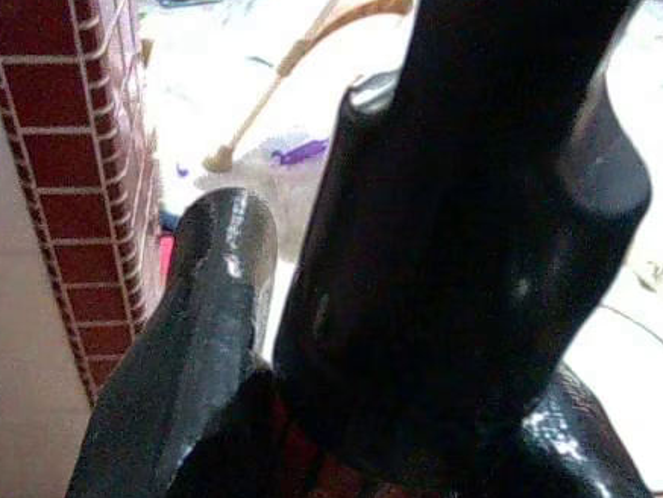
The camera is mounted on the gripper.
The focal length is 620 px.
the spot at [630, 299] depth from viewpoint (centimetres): 120.1
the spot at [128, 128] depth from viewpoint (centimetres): 44.5
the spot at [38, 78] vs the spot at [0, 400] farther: spot at [0, 400]
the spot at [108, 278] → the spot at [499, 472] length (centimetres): 46.8
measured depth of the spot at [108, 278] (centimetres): 48.7
